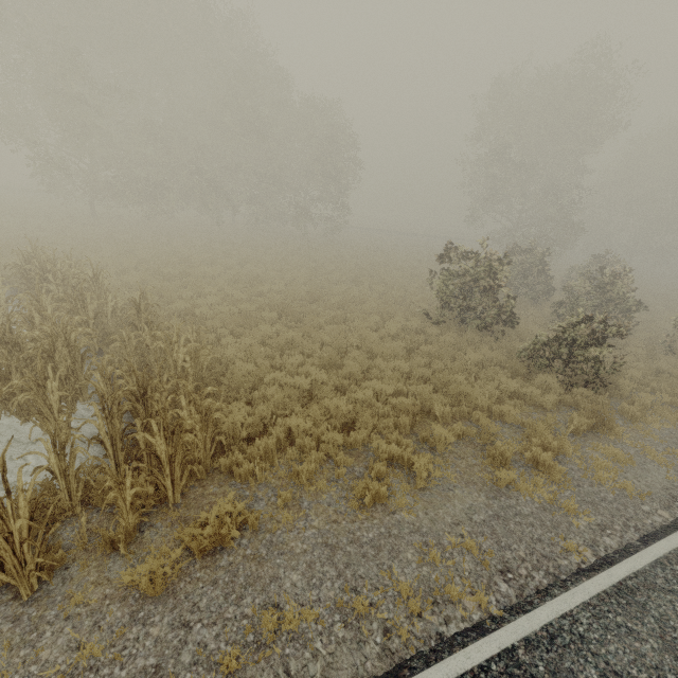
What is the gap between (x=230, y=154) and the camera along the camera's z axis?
97.1ft

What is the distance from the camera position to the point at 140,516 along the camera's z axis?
14.7 feet

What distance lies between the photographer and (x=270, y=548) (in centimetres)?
473

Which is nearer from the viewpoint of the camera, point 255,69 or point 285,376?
point 285,376

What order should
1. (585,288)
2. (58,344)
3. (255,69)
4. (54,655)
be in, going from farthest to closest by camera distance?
(255,69) > (585,288) > (58,344) > (54,655)

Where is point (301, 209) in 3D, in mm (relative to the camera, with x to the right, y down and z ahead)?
(-3319, -11454, 29922)

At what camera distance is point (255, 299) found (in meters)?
13.1

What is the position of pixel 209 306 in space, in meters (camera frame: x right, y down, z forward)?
(-4.93, -1.23, 12.87)

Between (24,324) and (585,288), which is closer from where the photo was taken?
(24,324)

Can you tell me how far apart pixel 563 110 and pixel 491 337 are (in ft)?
87.1

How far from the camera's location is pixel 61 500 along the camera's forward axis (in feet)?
14.9

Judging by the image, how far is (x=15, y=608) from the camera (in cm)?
374

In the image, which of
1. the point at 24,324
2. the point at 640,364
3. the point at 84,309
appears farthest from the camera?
the point at 640,364

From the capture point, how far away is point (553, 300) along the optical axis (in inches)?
841

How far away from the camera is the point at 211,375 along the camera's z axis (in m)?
8.20

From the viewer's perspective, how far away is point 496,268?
1288 centimetres

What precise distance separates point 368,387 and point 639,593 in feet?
19.2

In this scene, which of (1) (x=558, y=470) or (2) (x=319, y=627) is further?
(1) (x=558, y=470)

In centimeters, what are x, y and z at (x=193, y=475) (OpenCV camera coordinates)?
(-244, 228, 568)

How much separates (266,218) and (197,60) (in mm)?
11976

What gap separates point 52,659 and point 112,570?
882mm

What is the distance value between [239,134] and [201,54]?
251 inches

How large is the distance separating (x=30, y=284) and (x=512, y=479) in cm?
1478
